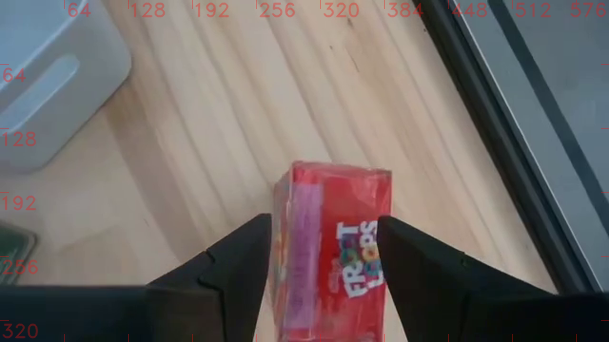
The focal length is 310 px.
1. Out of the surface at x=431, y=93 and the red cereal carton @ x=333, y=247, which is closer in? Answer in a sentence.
The red cereal carton @ x=333, y=247 is closer to the camera.
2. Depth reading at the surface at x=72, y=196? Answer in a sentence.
I'd estimate 220 mm.
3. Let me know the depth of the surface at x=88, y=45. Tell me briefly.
Roughly 175 mm from the viewpoint.
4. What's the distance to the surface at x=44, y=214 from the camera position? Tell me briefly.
Roughly 216 mm from the viewpoint.
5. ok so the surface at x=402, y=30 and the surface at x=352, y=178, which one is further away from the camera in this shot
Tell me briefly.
The surface at x=402, y=30.
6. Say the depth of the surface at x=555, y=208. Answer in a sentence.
The surface at x=555, y=208 sits about 257 mm away.
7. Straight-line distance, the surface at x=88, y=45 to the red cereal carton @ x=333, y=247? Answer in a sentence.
I get 178 mm.
